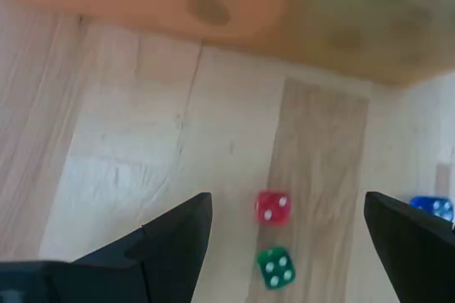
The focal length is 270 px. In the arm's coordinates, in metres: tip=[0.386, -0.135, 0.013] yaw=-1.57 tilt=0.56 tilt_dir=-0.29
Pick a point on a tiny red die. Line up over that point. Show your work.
Tiny red die: at (274, 202)
Where the gripper would land: (288, 201)
Gap right in the picture ≈ -0.006 m
Gap up in the picture ≈ 0.000 m
Picture right, in the arm's axes = (cos(yaw), sin(yaw)) = (cos(-1.57), sin(-1.57)) = (0.001, -1.000)
Picture up, in the arm's axes = (-sin(yaw), cos(yaw)) = (1.000, 0.001)
Move = gap right × picture right + gap up × picture up = -0.006 × (0.001, -1.000) + 0.000 × (1.000, 0.001) = (0.000, 0.006) m
New position = tip + move = (0.386, -0.135) + (0.000, 0.006) = (0.386, -0.129) m
Distance to move = √(0.000² + 0.006²) = 0.006 m
Lined up before moving (within 0.02 m)? 0.006 < 0.02, so yes
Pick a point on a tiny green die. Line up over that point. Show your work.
Tiny green die: at (276, 264)
Where the gripper would land: (288, 201)
Gap right in the picture ≈ -0.005 m
Gap up in the picture ≈ -0.026 m
Picture right, in the arm's axes = (cos(yaw), sin(yaw)) = (cos(-1.57), sin(-1.57)) = (0.001, -1.000)
Picture up, in the arm's axes = (-sin(yaw), cos(yaw)) = (1.000, 0.001)
Move = gap right × picture right + gap up × picture up = -0.005 × (0.001, -1.000) + (-0.026) × (1.000, 0.001) = (-0.026, 0.005) m
New position = tip + move = (0.386, -0.135) + (-0.026, 0.005) = (0.360, -0.130) m
Distance to move = √((-0.026)² + 0.005²) = 0.026 m
Lined up before moving (within 0.02 m)? 0.026 ≥ 0.02, so no
